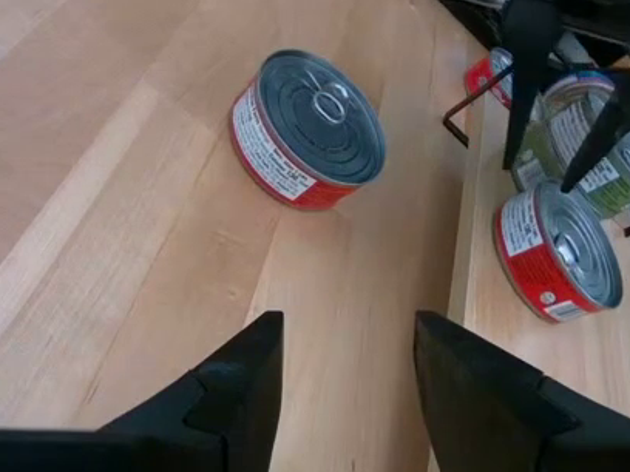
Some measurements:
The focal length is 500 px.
Relative to my fingers, the green-labelled tin at (621, 182) is on my right.
For the fingertips to be even with the green-labelled tin at (621, 182), the arm must advance 21cm.
The depth of the lid at (320, 111) is 27cm.
Before approaching the lid at (320, 111), the arm must first move 0cm left and 3cm up.
